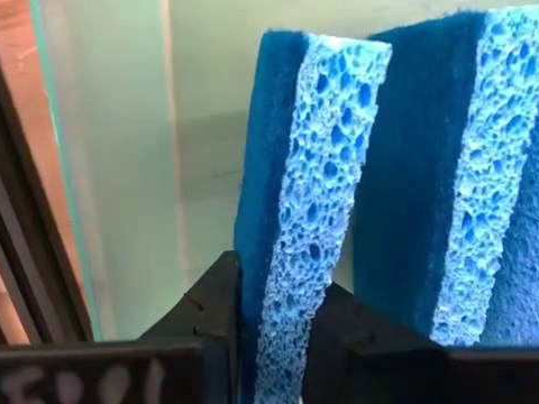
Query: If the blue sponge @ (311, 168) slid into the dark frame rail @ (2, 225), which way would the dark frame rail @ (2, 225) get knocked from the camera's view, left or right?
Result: left
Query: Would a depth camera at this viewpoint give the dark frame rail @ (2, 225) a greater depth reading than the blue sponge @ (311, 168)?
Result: yes
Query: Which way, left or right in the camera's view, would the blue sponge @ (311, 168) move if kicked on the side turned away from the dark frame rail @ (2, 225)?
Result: left
